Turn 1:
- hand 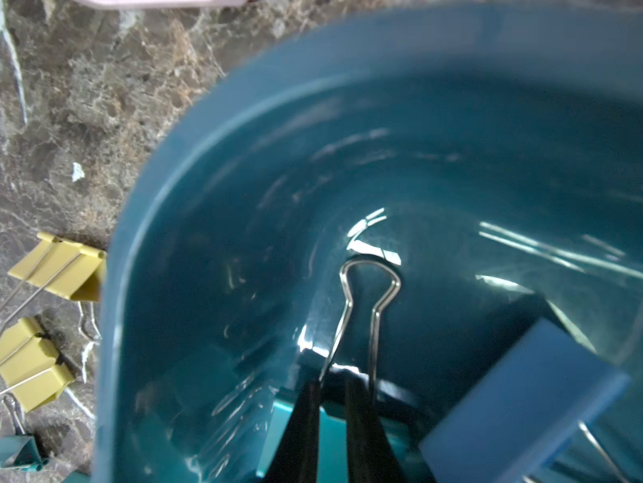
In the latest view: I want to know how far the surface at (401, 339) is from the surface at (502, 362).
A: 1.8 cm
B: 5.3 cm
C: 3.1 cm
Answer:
C
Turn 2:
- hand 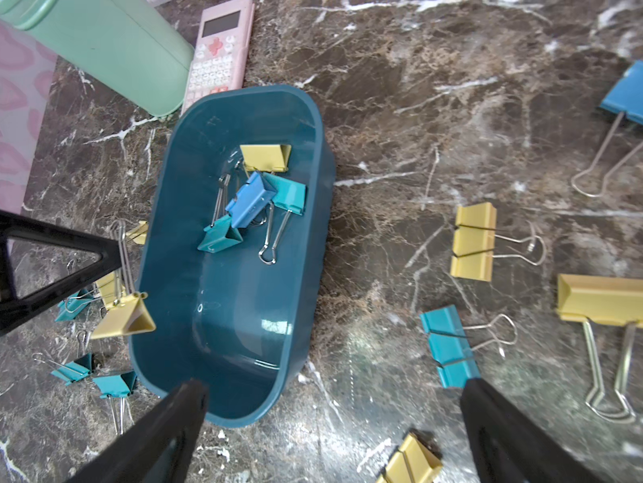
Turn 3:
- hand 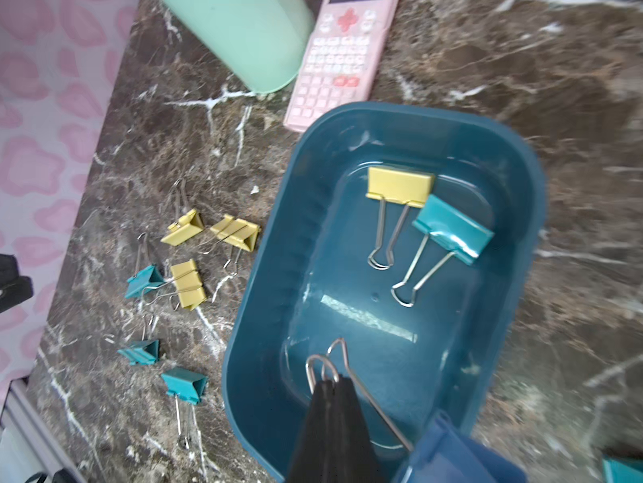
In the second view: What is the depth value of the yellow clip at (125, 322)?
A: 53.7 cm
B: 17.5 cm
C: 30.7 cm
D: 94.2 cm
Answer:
B
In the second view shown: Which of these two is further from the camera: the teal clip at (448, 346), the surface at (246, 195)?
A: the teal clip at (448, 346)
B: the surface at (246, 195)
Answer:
B
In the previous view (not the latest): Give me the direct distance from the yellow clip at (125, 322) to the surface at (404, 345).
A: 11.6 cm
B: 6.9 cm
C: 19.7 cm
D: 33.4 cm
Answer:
C
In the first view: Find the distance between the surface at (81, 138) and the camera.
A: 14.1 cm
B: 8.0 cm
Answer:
A
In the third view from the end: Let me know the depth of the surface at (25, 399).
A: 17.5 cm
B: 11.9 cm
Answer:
A
